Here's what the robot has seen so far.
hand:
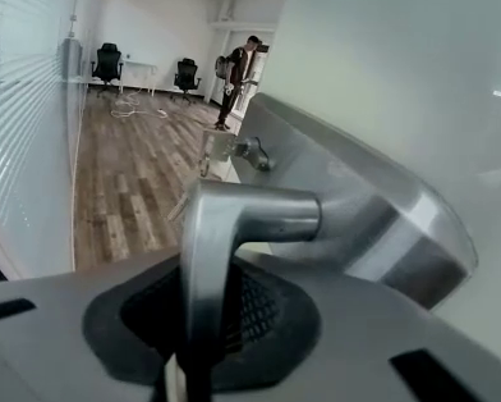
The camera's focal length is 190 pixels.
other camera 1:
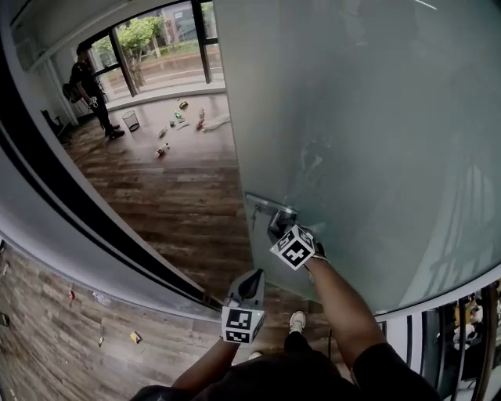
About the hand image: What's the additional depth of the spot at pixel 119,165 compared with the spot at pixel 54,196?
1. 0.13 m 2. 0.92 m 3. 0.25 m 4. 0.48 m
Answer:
2
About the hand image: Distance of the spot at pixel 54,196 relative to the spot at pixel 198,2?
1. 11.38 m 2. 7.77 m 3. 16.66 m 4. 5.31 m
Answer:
4
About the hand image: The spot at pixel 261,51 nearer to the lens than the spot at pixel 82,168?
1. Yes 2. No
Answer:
2
